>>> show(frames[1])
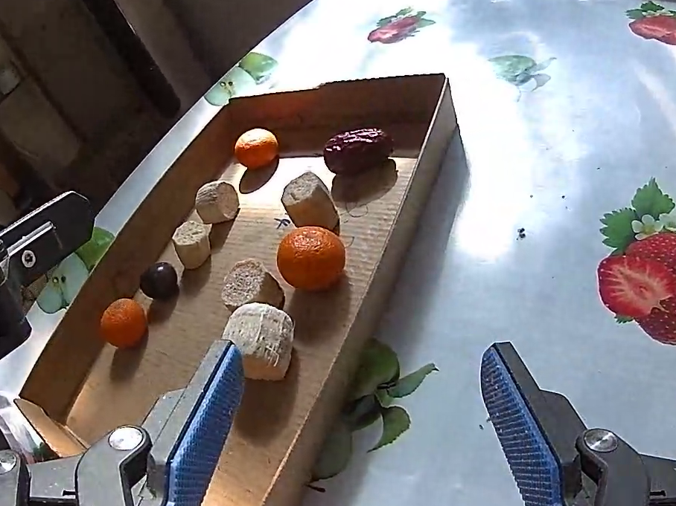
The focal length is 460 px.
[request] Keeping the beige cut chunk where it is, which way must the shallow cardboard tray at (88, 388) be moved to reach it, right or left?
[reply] right
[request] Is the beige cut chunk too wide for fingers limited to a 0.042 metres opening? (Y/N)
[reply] N
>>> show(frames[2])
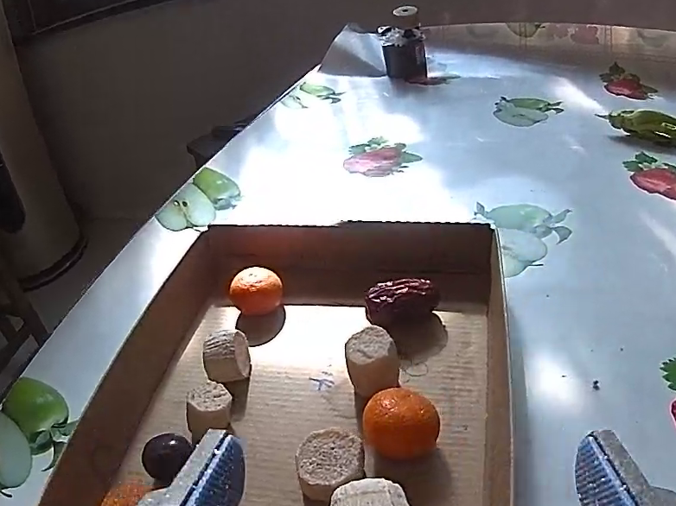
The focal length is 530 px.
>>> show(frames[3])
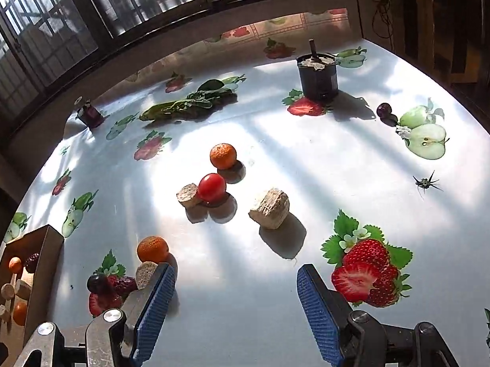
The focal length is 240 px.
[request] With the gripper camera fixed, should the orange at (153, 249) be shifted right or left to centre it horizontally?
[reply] right
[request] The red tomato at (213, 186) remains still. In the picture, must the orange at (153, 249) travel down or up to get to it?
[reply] up
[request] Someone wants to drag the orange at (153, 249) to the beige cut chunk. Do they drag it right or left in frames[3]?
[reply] right
